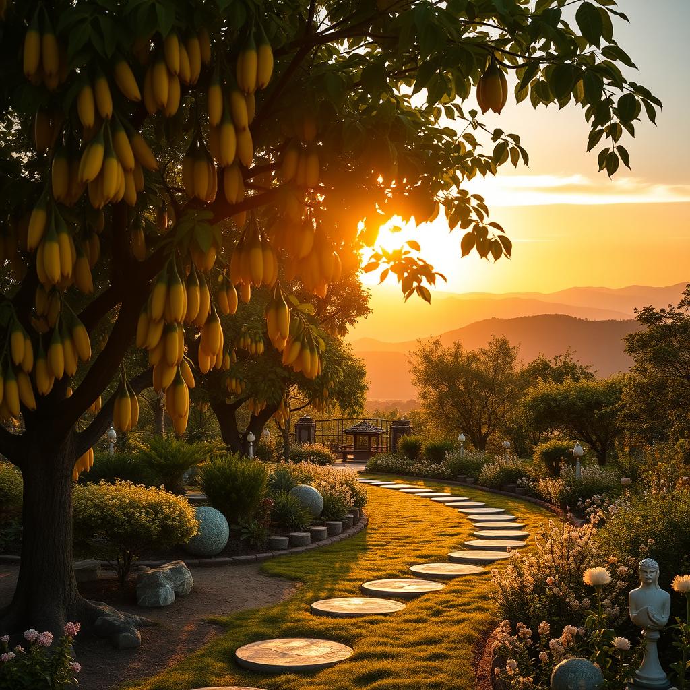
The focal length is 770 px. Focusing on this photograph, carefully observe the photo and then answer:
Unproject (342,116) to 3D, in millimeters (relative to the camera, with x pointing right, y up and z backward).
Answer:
(-12, 1140, -3840)

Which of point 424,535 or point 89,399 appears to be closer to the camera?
point 89,399

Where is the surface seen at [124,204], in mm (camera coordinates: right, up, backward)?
(-1391, 888, -4871)

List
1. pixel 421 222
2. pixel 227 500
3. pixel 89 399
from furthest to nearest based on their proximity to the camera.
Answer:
pixel 227 500
pixel 89 399
pixel 421 222

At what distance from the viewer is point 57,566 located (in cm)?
625

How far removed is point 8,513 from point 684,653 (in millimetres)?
9401

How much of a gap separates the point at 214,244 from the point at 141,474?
11011 mm

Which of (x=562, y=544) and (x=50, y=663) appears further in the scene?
(x=562, y=544)

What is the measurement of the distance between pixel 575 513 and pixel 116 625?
378 inches

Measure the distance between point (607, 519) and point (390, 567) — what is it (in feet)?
9.49

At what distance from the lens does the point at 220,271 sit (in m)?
5.12

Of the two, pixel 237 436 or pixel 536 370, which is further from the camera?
pixel 536 370

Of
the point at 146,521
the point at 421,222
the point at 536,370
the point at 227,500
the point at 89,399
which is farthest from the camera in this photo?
the point at 536,370

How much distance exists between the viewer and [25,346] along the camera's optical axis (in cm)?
367

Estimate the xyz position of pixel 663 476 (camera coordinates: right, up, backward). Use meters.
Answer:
(4.04, -1.66, -9.78)

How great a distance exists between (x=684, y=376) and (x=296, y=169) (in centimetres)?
1361

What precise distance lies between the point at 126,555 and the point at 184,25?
6375mm

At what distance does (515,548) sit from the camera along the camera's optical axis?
10539 millimetres

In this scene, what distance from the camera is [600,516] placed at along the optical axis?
741 cm

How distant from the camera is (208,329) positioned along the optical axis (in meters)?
3.37

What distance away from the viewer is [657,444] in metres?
14.9

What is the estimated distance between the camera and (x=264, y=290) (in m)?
18.1

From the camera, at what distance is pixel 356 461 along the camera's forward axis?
3095 cm
